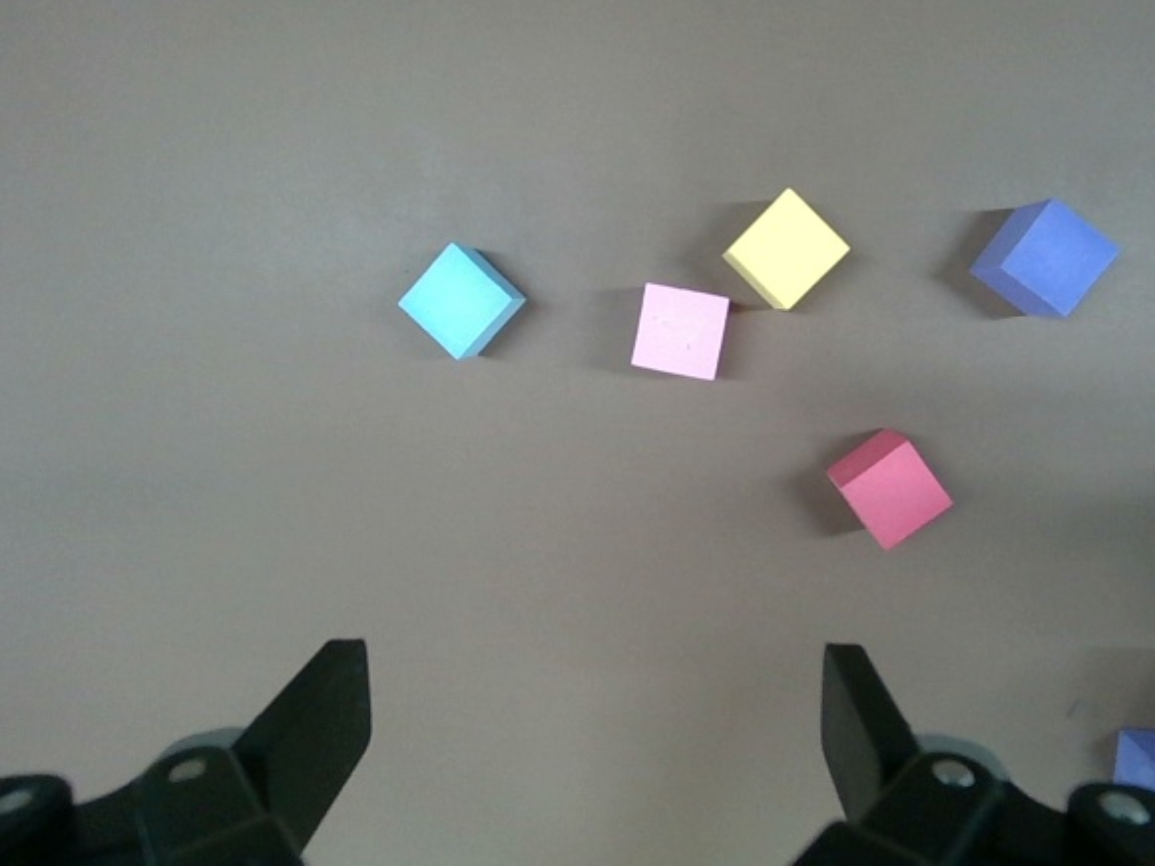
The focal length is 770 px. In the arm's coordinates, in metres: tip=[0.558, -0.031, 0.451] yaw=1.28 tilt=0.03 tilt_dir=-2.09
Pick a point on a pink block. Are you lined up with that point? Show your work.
Pink block: pixel (887, 482)
Going straight down, the gripper lands at: (649, 427)
Gap right in the picture ~ 0.173 m
Gap up in the picture ~ -0.036 m
Picture right, in the arm's axes = (cos(yaw), sin(yaw)) = (cos(1.28), sin(1.28)) = (0.287, 0.958)
Picture up, in the arm's axes = (-sin(yaw), cos(yaw)) = (-0.958, 0.287)
Move = gap right * picture right + gap up * picture up = 0.173 * (0.287, 0.958) + (-0.036) * (-0.958, 0.287) = (0.084, 0.155) m
Goal = tip + move = (0.558, -0.031) + (0.084, 0.155) = (0.642, 0.124) m
Length of the move = sqrt(0.084**2 + 0.155**2) = 0.176 m
Lined up (within 0.02 m)? 0.176 >= 0.02, so no
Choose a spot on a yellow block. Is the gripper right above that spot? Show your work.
Yellow block: pixel (789, 247)
Going straight down, the gripper lands at: (649, 427)
Gap right in the picture ~ 0.101 m
Gap up in the picture ~ 0.133 m
Picture right, in the arm's axes = (cos(yaw), sin(yaw)) = (cos(1.28), sin(1.28)) = (0.287, 0.958)
Picture up, in the arm's axes = (-sin(yaw), cos(yaw)) = (-0.958, 0.287)
Move = gap right * picture right + gap up * picture up = 0.101 * (0.287, 0.958) + 0.133 * (-0.958, 0.287) = (-0.098, 0.135) m
Goal = tip + move = (0.558, -0.031) + (-0.098, 0.135) = (0.460, 0.104) m
Length of the move = sqrt((-0.098)**2 + 0.135**2) = 0.167 m
Lined up (within 0.02 m)? 0.167 >= 0.02, so no
